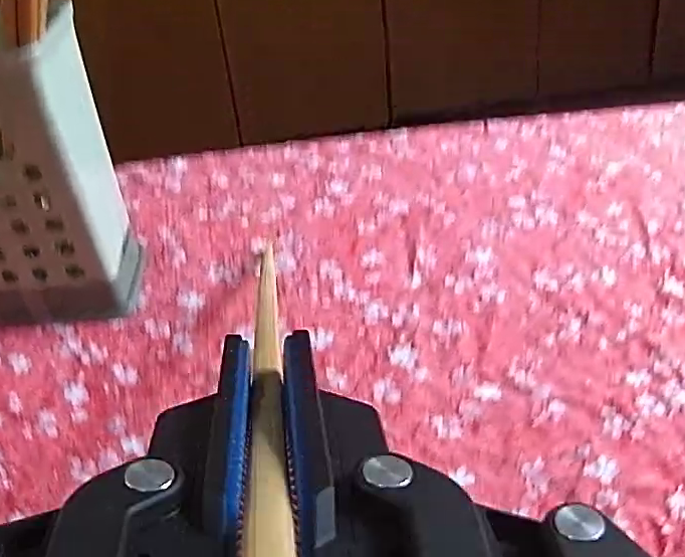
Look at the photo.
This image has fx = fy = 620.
- How far back from the red tablecloth at [621, 350] is point [322, 201] along the optical axis?
- About 0.093m
- I want to know how far the red tablecloth at [621, 350] is from point [634, 228].
- About 0.092m
- For this image, determine the depth of point [634, 228].
- About 0.317m
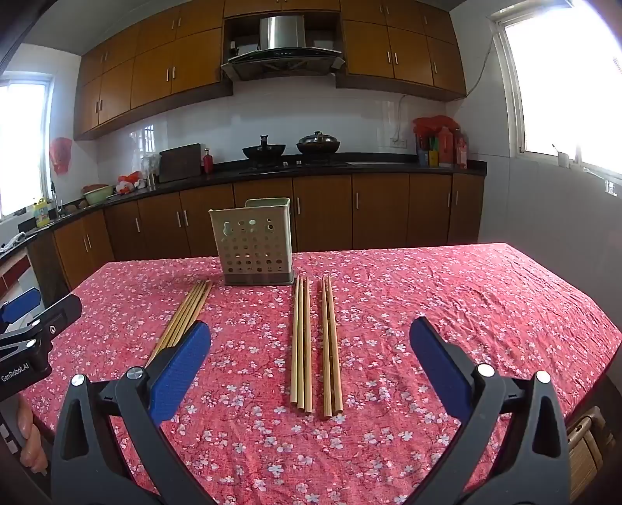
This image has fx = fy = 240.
- How far back from point [327, 322] is point [302, 169] along the optical axis?
- About 1.116m
- I want to know how far the beige perforated utensil holder at [255, 249] is from point [311, 89].
- About 1.888m
- For this image, determine the depth of point [311, 89].
- About 1.689m
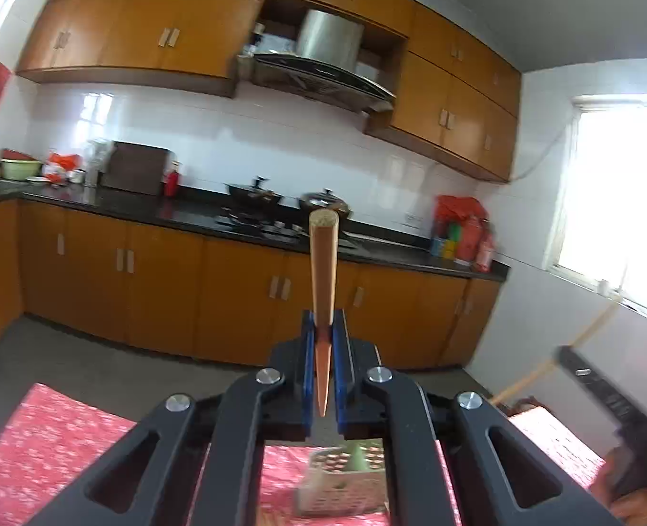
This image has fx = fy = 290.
- How far back from point [292, 420] is point [211, 52] along the optical axis?
- About 1.048m
- I want to know how far point [295, 497] is from point [264, 342].
- About 1.167m
- For this image, determine the depth of point [295, 497].
- About 0.314m
